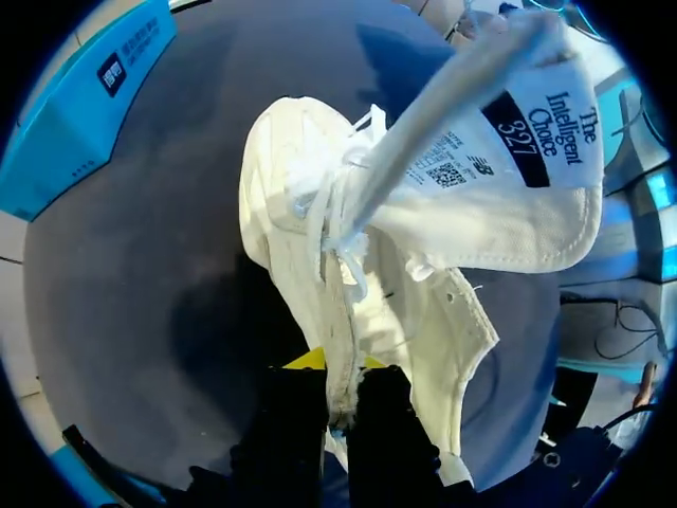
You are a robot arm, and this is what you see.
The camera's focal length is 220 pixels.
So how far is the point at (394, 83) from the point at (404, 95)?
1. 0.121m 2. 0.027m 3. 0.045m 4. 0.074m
2
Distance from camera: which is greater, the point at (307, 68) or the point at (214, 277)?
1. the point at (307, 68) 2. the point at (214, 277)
1
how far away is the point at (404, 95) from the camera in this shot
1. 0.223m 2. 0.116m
1
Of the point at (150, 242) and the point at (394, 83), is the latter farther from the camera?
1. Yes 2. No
1
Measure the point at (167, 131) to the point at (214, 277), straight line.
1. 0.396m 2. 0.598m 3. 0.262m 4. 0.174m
4
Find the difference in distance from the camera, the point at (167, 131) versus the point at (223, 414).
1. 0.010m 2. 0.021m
2
